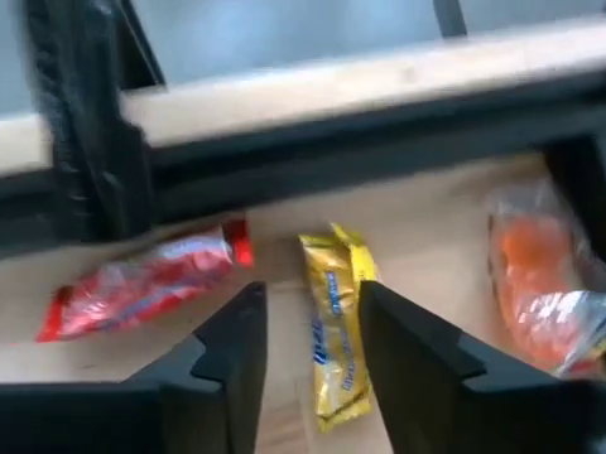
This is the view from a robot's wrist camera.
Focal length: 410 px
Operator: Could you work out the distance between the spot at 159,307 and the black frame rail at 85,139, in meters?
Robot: 0.051 meters.
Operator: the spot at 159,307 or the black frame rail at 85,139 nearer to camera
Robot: The black frame rail at 85,139.
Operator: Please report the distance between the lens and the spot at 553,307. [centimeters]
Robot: 13.1 centimeters.
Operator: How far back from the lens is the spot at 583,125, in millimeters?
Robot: 136 millimeters.
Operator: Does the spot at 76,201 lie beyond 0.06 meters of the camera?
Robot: Yes.
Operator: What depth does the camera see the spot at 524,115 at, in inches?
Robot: 5.4 inches.
